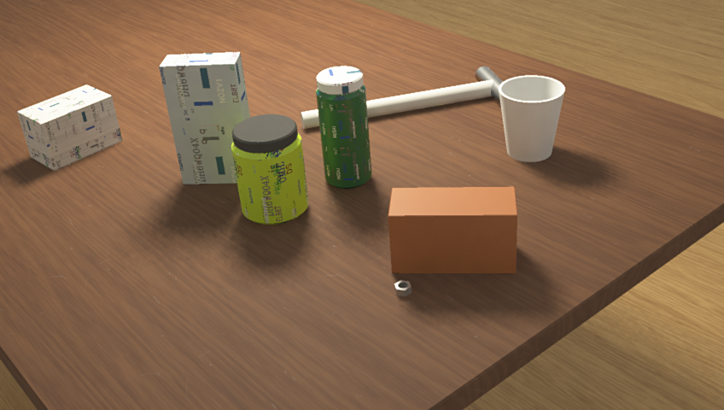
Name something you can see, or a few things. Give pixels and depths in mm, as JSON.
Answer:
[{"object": "hammer", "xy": [426, 98], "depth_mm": 1280}, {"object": "cup", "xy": [530, 118], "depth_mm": 1091}]

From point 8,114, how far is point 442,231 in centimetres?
82.8

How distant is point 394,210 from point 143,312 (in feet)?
0.94

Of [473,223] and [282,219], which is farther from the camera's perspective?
[282,219]

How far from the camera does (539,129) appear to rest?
1.10m

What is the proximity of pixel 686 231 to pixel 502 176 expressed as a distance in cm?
23.9

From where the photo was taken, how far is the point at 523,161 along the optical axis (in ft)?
3.73

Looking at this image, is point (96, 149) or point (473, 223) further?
point (96, 149)

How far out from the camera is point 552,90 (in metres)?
1.13

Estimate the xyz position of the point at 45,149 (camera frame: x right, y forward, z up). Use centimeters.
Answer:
(-43.9, 119.5, 7.8)

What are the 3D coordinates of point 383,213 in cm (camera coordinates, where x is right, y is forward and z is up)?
(2.7, 105.1, -1.1)

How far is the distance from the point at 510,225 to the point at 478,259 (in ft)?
0.18

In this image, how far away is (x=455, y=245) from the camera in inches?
36.10

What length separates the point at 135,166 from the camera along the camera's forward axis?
1201 millimetres

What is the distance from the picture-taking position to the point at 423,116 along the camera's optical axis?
50.13 inches

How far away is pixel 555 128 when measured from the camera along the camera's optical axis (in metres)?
1.12

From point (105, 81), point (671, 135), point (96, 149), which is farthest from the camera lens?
point (105, 81)

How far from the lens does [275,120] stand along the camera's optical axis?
3.387 feet
